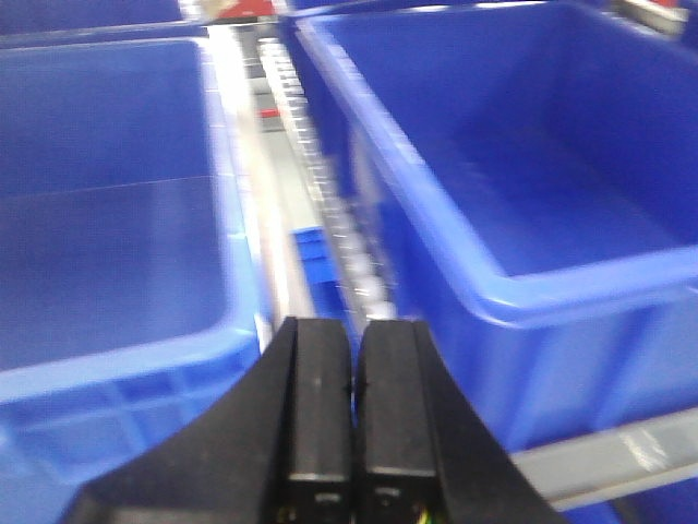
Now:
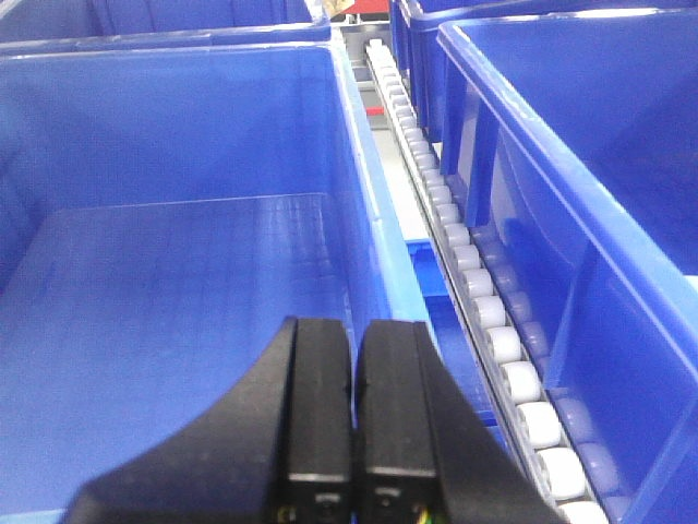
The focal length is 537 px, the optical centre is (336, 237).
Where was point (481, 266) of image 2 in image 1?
[354, 230]
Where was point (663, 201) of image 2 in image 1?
[504, 166]
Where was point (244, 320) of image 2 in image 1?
[136, 287]
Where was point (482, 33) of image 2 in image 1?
[342, 28]
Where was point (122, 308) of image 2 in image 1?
[20, 285]
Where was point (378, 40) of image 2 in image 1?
[273, 39]
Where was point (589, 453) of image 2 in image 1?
hidden
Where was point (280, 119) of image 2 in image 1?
[164, 108]
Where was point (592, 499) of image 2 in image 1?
hidden
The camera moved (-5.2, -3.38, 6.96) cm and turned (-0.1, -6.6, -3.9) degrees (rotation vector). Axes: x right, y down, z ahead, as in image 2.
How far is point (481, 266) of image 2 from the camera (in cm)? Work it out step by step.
Same point in image 1: (354, 230)
Lens distortion: small
Without the rotation = (354, 230) rotated by (0.1, 6.6, 3.9) degrees = (417, 232)
Shift in x = 417 - 481 = -64 px
Pixels from centre = 417 - 336 = 81 px
Depth = (focal length · move right - pixels from centre · move ahead) / shift = (537 · (-5.2) - 81 · 6.96) / (-64) = (-2792.4 - 563.76) / (-64) = -3356.16 / (-64) = 52.4 cm
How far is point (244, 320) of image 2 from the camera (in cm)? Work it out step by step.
Same point in image 1: (136, 287)
Lens distortion: small
Without the rotation = (136, 287) rotated by (0.1, 6.6, 3.9) degrees = (201, 273)
Shift in y = 273 - 320 = -47 px
Pixels from centre = 273 - 237 = 36 px
Depth = (focal length · move down - pixels from centre · move ahead) / shift = (537 · (-3.38) - 36 · 6.96) / (-47) = (-1815.06 - 250.56) / (-47) = -2065.62 / (-47) = 43.9 cm
